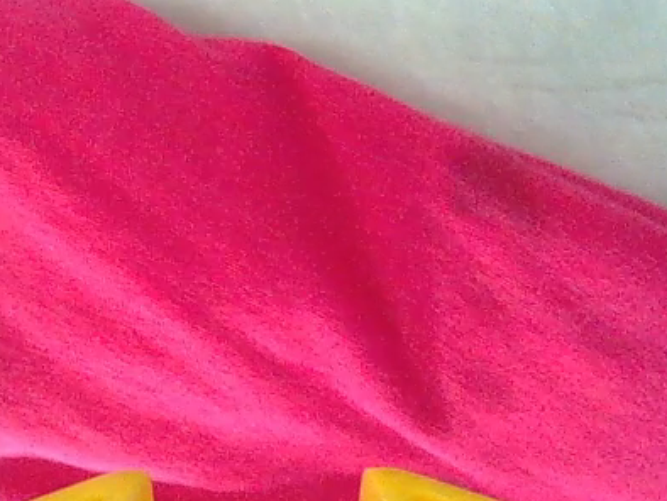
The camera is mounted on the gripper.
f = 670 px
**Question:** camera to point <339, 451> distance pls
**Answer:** approximately 13.9 cm

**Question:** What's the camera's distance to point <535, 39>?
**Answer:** approximately 12.8 cm

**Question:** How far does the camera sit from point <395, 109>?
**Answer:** approximately 13.1 cm

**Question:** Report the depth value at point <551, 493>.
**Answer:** approximately 13.4 cm

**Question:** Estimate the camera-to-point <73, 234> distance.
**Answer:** approximately 13.7 cm

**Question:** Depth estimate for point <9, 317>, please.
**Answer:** approximately 15.2 cm

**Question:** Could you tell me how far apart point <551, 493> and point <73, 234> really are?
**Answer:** approximately 11.0 cm

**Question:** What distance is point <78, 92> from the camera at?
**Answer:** approximately 13.2 cm

